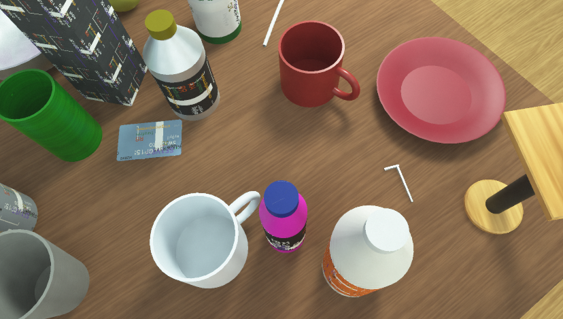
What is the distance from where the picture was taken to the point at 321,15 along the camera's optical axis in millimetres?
586

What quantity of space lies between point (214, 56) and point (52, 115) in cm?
23.5

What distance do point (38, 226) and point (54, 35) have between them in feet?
0.76

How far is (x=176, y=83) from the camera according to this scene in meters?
0.44

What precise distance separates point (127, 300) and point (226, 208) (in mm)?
169

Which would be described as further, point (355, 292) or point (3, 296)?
point (3, 296)

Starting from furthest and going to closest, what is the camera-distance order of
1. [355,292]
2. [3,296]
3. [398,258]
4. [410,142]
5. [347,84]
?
[347,84] → [410,142] → [3,296] → [355,292] → [398,258]

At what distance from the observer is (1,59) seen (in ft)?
1.86

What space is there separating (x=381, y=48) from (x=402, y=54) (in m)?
0.04

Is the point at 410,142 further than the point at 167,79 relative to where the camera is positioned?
Yes

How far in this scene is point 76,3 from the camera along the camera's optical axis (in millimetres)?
392

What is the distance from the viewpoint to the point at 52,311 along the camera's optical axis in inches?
15.00

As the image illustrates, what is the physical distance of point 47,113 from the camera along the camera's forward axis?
413 millimetres

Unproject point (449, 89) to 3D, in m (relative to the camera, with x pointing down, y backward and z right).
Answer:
(-0.097, -0.520, 0.233)

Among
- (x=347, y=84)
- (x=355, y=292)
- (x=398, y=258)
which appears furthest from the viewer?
(x=347, y=84)

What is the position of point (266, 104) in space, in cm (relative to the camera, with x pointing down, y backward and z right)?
(-7.7, -52.6, -2.1)

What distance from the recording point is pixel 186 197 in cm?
39.2

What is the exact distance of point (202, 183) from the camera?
0.48 metres

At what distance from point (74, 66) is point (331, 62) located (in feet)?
1.09

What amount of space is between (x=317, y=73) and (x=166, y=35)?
17.5 cm

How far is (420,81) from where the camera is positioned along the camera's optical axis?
0.53 m

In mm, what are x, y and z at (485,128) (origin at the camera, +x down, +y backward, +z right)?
(-39, -476, 259)
